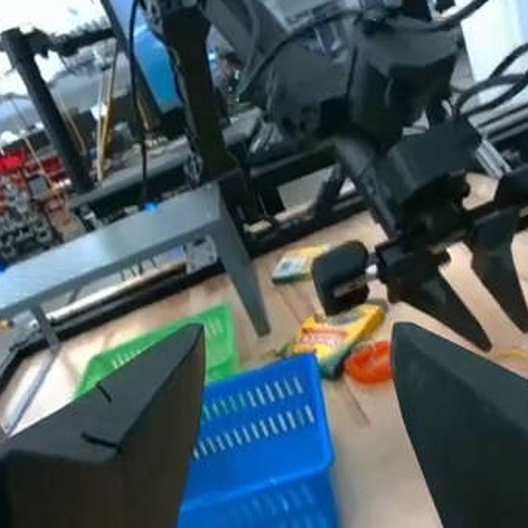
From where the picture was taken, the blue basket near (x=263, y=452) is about 14.1 in away.
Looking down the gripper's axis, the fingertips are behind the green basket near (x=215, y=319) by 13.7 in.
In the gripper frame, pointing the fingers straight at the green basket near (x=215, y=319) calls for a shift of 2.0 in to the left and 6.9 in down.
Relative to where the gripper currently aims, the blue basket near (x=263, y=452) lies 0.2 in to the left and 7.9 in down.
